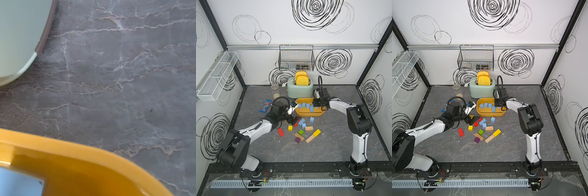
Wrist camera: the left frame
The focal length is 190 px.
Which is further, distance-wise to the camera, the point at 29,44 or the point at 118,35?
the point at 118,35

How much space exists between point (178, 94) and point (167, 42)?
3.8 cm

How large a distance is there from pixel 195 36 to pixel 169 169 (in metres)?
0.093

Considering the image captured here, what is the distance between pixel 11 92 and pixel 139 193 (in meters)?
0.110

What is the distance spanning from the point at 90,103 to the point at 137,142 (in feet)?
0.137

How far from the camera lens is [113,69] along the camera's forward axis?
6.40 inches

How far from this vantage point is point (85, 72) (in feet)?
0.518

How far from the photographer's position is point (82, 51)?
6.39 inches

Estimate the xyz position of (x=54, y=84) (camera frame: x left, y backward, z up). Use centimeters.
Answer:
(3.5, -15.1, 1.1)

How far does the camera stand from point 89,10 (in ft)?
0.567

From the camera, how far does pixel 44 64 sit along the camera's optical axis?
154mm

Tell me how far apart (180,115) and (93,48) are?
0.076 metres

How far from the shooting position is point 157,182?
0.263 feet

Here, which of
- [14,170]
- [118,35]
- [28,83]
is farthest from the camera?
[118,35]

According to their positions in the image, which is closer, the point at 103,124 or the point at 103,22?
the point at 103,124

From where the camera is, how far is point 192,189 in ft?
0.489

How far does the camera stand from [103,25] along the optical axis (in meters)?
0.171

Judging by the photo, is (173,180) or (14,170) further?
(173,180)

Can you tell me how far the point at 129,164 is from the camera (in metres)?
0.080

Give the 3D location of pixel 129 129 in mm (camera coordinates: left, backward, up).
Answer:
(-20, -152, -22)

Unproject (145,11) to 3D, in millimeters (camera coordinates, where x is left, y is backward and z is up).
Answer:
(-33, -179, 62)

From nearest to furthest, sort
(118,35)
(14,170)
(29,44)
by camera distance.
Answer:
(14,170) < (29,44) < (118,35)

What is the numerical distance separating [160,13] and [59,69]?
87 millimetres
